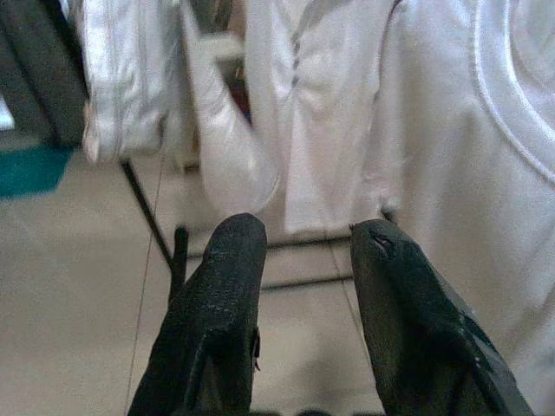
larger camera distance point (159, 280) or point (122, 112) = point (159, 280)
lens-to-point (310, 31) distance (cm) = 44.9
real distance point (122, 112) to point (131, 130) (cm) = 2.7
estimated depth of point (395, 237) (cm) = 7.9
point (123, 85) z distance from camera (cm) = 45.4
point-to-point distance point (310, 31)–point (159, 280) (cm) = 70.0
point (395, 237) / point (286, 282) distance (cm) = 82.1
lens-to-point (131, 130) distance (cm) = 49.6
